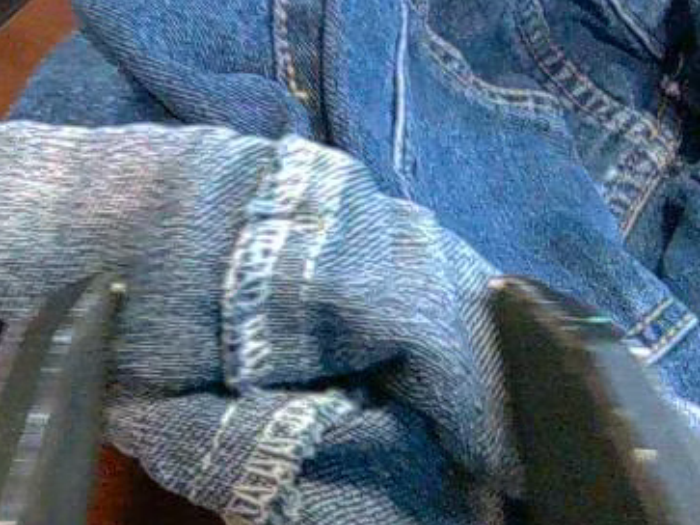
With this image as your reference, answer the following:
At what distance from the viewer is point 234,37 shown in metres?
0.151

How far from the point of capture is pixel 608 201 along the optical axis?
215 millimetres

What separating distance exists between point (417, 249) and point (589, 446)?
35mm

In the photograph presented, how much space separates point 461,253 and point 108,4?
8.1 centimetres

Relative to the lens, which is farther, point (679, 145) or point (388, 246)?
point (679, 145)

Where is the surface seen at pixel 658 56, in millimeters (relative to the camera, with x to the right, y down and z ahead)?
(95, -64, 252)

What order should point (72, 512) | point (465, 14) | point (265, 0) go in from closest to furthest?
point (72, 512) < point (265, 0) < point (465, 14)

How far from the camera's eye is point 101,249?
0.362 feet

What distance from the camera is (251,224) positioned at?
10.7cm

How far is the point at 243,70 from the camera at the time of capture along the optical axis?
0.488 ft

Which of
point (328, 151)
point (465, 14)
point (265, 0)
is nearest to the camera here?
point (328, 151)

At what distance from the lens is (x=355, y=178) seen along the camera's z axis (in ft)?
0.376

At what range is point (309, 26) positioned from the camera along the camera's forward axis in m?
0.160

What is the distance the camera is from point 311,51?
0.158 metres

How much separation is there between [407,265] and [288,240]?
1.6 cm

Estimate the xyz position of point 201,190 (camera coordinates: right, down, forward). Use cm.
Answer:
(-2.1, -1.0, 10.9)

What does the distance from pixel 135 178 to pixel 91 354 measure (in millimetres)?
32

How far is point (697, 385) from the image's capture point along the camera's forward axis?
0.157 m

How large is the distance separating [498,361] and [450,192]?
87mm

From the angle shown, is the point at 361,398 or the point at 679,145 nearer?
the point at 361,398

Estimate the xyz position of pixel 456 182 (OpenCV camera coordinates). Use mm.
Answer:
(24, -19, 188)

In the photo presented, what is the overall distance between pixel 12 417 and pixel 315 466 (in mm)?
44

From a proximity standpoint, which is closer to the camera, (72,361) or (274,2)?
(72,361)
